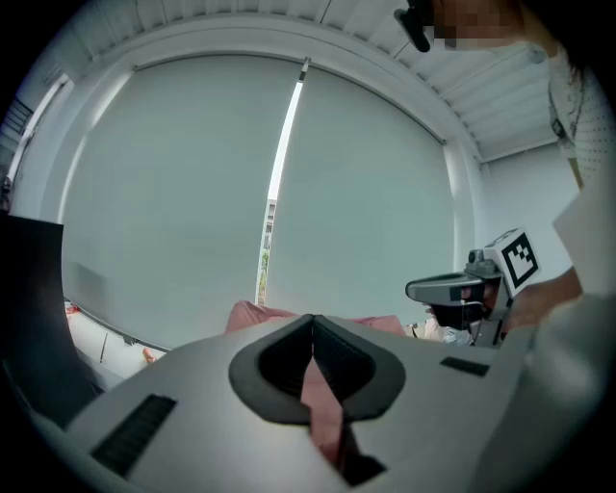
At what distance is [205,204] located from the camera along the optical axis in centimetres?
54.7

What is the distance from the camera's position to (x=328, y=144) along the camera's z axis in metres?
0.722

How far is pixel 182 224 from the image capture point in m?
0.515

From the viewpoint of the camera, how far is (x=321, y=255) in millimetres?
696

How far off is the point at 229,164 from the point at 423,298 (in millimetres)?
808

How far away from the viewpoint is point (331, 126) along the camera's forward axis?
28.82 inches

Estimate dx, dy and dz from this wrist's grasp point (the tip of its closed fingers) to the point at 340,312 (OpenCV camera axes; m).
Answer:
(0.150, 0.299, 0.610)

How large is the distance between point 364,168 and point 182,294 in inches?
45.60

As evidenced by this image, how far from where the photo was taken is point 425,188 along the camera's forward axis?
37.93 inches

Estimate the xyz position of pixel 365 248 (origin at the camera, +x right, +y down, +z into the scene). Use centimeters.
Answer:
(30.1, 1.7, 76.7)

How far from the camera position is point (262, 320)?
458 mm

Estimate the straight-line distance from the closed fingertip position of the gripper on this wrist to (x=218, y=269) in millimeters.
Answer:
609

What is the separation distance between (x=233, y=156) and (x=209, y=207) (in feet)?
0.886

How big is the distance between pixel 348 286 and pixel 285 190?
580 millimetres

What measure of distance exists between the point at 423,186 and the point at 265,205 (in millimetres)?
1199

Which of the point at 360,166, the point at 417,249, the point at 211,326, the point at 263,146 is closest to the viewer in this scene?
the point at 211,326

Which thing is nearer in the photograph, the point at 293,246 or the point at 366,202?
the point at 293,246

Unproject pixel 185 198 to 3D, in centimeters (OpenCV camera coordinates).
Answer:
(-56.3, -21.2, 51.7)

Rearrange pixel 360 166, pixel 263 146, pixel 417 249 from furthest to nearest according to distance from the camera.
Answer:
pixel 417 249 > pixel 360 166 > pixel 263 146

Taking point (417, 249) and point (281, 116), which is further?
point (417, 249)

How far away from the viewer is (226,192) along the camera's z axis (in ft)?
1.887

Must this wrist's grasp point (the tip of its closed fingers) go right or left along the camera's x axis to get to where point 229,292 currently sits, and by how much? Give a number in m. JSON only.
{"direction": "left", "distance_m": 0.363}

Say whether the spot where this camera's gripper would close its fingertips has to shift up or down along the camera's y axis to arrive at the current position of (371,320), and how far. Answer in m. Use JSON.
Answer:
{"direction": "down", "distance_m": 0.231}

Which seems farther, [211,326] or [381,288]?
[381,288]

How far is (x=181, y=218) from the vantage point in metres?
0.513

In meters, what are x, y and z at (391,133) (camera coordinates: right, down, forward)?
(0.632, -0.882, 0.879)

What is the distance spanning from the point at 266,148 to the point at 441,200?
1483 mm
